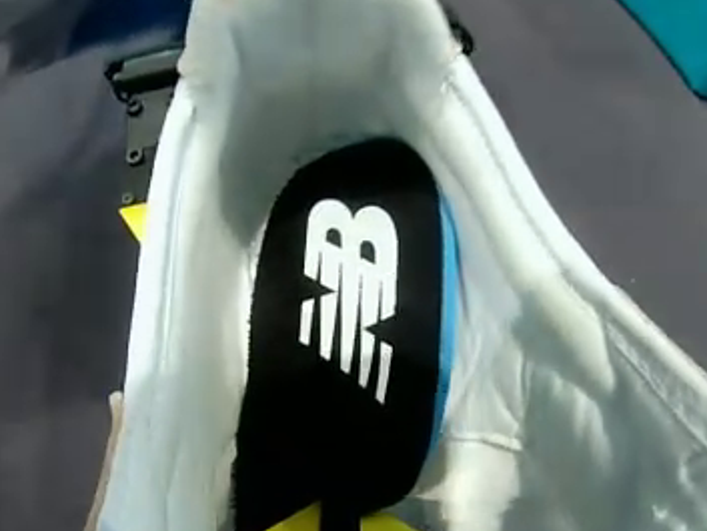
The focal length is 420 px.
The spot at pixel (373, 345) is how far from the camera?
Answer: 11 centimetres
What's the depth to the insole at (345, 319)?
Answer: 12 centimetres
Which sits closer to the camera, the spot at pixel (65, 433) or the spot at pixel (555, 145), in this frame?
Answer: the spot at pixel (65, 433)
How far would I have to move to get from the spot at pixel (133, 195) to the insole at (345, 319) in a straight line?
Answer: 7 centimetres
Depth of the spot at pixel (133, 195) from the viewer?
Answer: 11 centimetres
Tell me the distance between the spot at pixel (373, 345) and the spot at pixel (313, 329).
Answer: 2 centimetres
